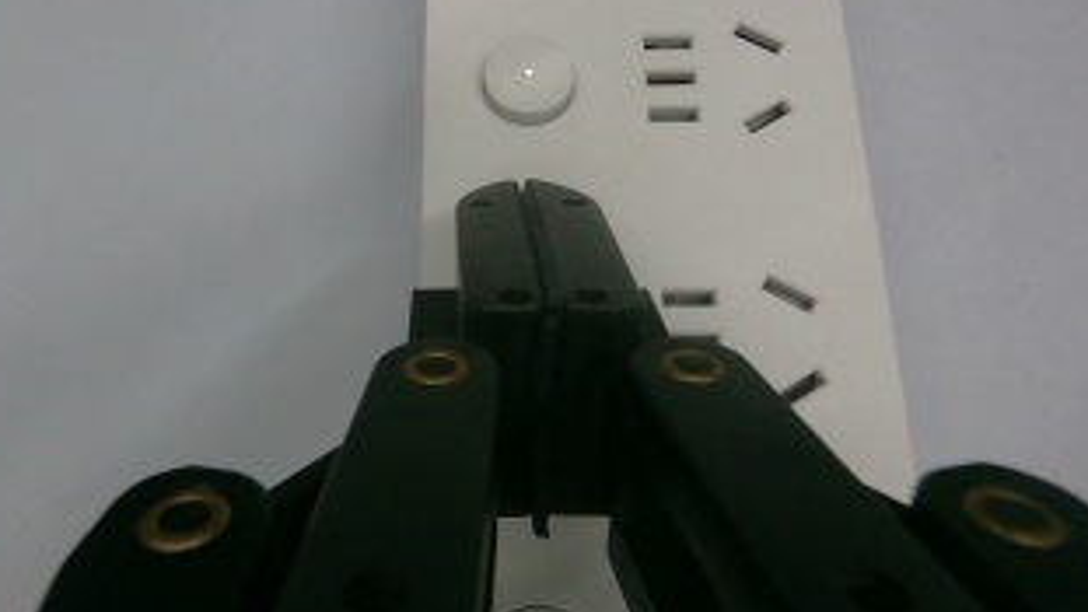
Is the round white button over 0.03 m across? Return a boolean. -> False
What should the robot do to move the round white button at (530,78) to where the power strip at (638,166) is? Give the distances along the camera's left/right, up/down and forward/back. -> Right: 0.016 m, down: 0.014 m, back: 0.003 m.
